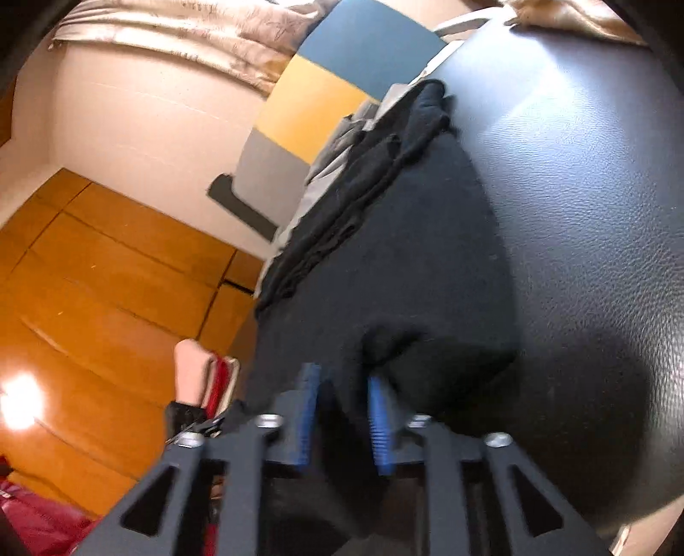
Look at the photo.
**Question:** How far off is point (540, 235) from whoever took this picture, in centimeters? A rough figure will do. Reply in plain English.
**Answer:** Along the camera's viewing axis, point (540, 235) is 8cm out.

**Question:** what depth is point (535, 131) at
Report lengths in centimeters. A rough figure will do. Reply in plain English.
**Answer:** In this image, the depth of point (535, 131) is roughly 10cm.

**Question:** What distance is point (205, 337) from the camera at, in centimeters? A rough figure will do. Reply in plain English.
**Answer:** The z-distance from the camera to point (205, 337) is 127cm.

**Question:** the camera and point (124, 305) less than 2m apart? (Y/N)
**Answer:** Y

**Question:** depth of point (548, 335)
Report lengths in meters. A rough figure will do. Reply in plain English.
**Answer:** Seen from the camera, point (548, 335) lies at a depth of 0.07m.

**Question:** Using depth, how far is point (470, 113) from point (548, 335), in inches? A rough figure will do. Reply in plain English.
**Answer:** Measured point to point, point (470, 113) and point (548, 335) are 8in apart.

